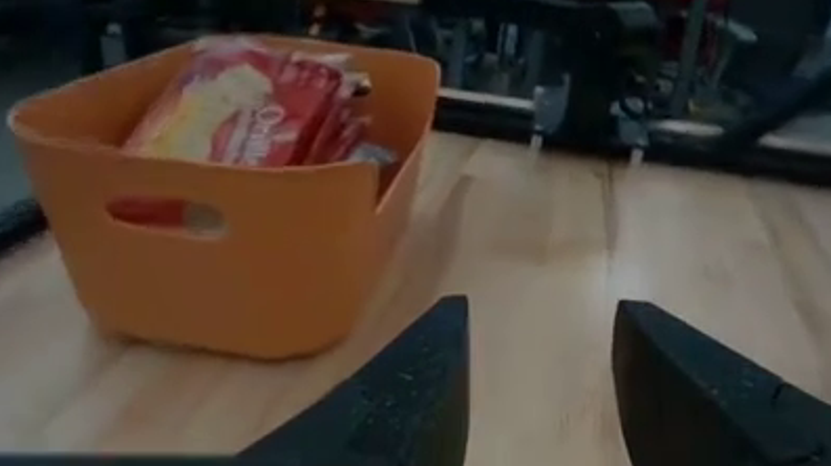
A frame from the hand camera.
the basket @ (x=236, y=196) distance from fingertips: 0.235 meters
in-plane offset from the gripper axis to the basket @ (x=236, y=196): left by 0.126 meters, down by 0.042 meters
